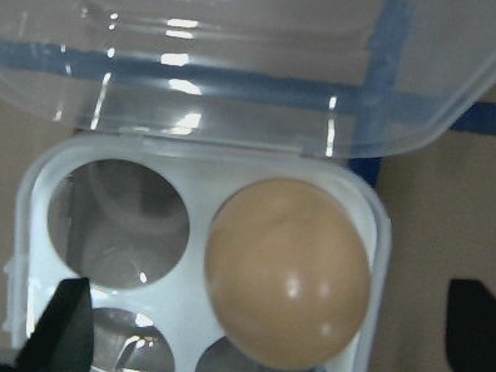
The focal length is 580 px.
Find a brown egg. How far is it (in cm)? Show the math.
Pixel: (287, 267)
Edge pixels: (288, 179), (288, 368)
Size in the image = 368 - 179 = 189 px
Actual size: about 4.5 cm
Depth = focal length * actual size / size in the image = 580 * 4.5 / 189 = 13.8 cm
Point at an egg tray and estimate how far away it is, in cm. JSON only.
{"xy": [203, 173], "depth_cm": 15.9}
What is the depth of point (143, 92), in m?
0.19
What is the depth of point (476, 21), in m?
0.18
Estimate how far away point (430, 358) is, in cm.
20.1
